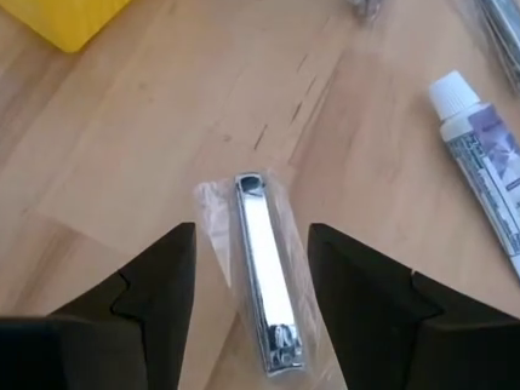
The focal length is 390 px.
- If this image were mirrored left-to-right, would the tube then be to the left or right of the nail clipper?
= left
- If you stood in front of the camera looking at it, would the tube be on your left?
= yes
